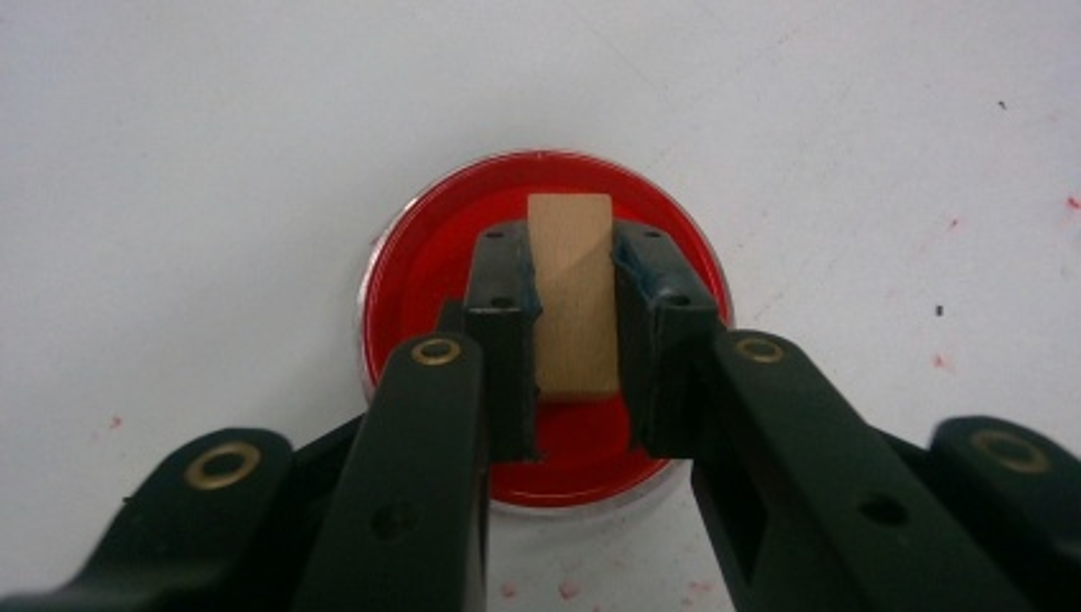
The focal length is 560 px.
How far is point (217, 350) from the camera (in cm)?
12.5
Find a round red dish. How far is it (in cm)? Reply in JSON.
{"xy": [587, 470], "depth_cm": 11.0}
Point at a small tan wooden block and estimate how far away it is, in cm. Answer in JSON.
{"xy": [569, 218], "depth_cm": 10.5}
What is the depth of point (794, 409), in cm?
6.6
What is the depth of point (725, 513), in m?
0.07
